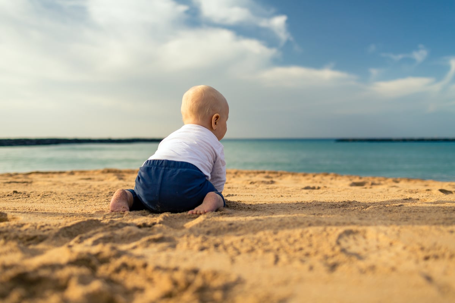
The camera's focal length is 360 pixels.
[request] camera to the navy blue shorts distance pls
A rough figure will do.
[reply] Roughly 101 cm from the viewpoint.
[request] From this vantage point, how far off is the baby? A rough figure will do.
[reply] Approximately 103 cm.
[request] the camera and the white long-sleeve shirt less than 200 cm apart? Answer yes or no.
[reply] Yes.
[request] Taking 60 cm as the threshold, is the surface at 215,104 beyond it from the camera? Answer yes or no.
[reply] Yes.
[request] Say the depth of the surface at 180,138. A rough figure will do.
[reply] About 109 cm.
